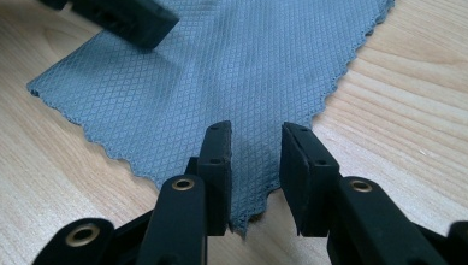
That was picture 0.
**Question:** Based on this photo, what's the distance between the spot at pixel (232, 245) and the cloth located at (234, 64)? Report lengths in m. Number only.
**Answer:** 0.087

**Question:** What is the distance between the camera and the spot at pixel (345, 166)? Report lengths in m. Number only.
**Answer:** 0.114

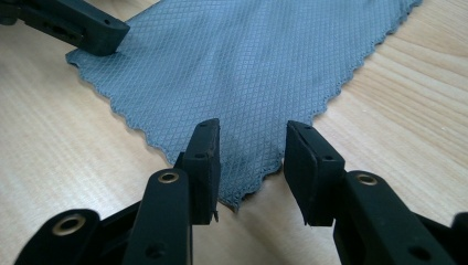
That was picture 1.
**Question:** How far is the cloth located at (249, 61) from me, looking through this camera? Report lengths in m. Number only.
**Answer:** 0.138

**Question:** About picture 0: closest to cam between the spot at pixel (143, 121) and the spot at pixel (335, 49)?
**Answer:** spot at pixel (143, 121)

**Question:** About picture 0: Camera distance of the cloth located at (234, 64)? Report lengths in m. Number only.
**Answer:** 0.136

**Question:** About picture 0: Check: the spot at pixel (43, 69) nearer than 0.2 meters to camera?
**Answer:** yes

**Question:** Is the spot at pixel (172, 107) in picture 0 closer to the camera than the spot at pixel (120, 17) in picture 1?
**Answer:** yes

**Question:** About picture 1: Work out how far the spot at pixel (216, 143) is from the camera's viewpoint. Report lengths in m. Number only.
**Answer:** 0.082

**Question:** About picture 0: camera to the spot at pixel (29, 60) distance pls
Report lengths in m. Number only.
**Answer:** 0.146

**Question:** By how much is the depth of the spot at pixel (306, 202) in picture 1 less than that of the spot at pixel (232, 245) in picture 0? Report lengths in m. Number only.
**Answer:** 0.023

